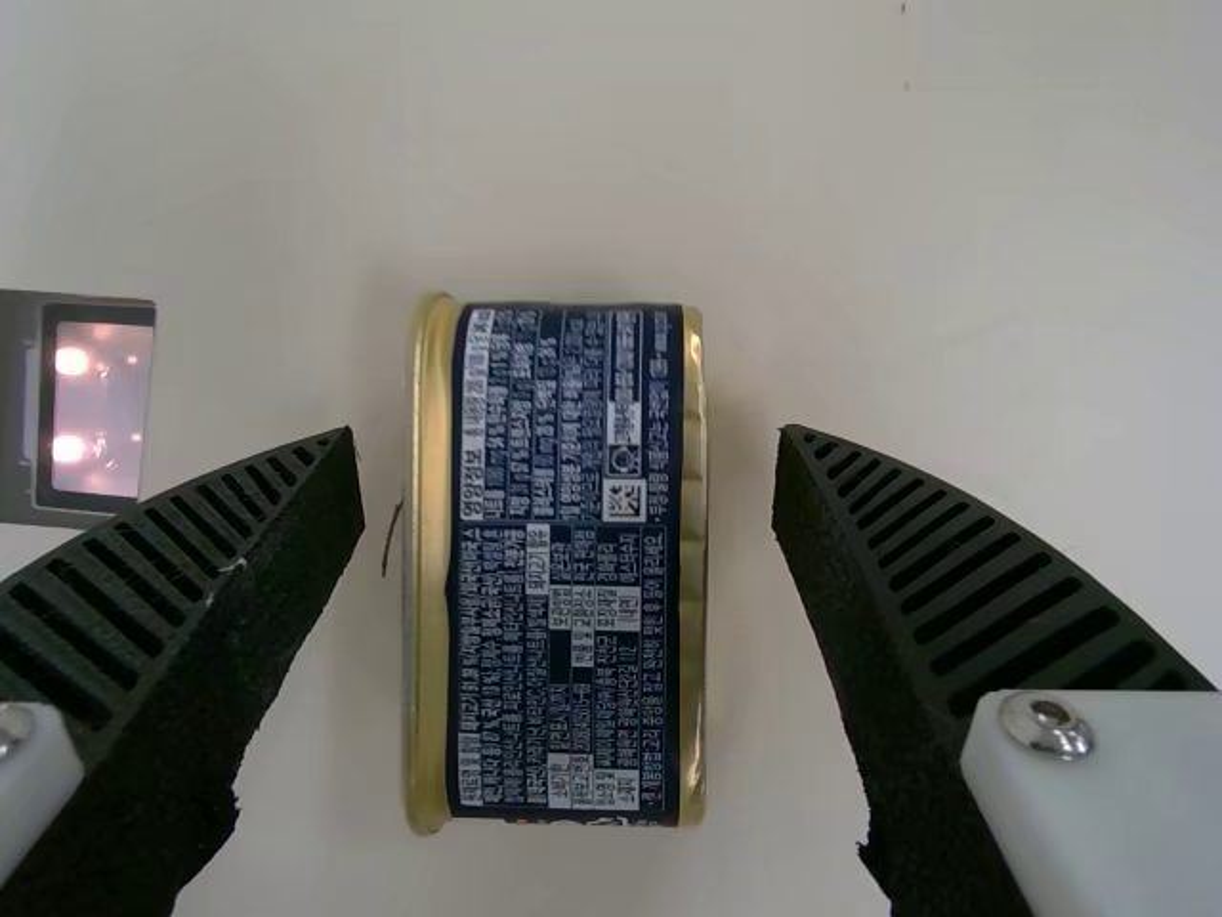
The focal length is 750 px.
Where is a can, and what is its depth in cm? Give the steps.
Pixel: (575, 575)
Edge pixels: (555, 304), (555, 820)
Size in pixels = 820 − 304 = 516 px
True size ≈ 9.3 cm
Distance from the camera = focal length × true size / size in pixels = 750 × 9.3 / 516 = 13.5 cm
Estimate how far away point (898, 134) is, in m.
0.186
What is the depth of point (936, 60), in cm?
18.6
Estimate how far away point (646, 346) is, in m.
0.136
